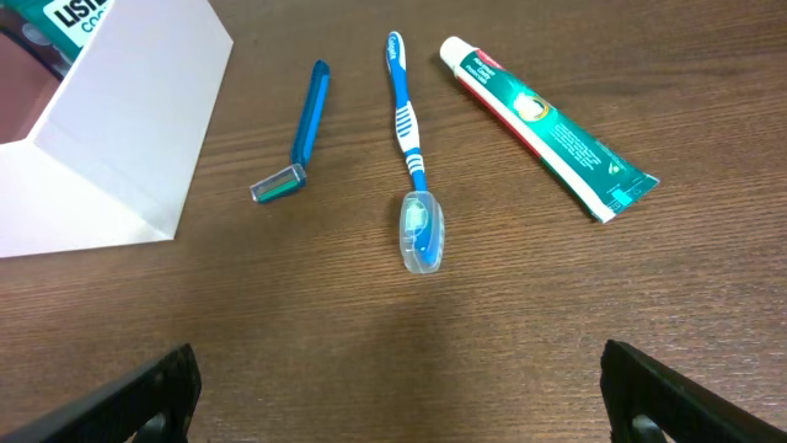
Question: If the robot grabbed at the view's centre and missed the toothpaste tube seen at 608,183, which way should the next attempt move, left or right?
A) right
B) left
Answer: A

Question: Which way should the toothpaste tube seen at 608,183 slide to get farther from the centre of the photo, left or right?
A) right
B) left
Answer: A

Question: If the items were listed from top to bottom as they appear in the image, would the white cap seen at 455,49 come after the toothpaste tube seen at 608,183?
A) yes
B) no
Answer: B

